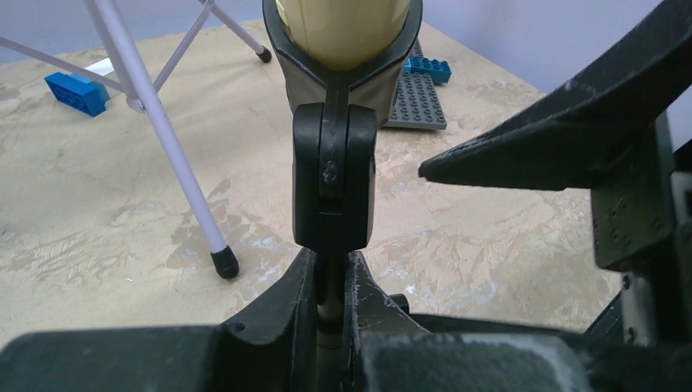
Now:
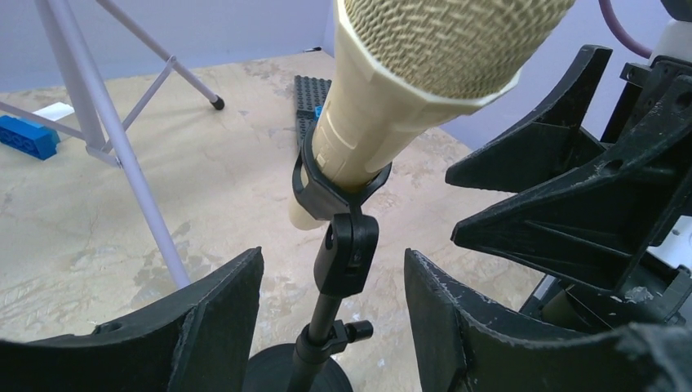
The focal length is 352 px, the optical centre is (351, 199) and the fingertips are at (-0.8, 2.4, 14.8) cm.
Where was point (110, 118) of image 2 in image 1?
[134, 63]
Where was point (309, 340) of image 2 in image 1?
[323, 322]
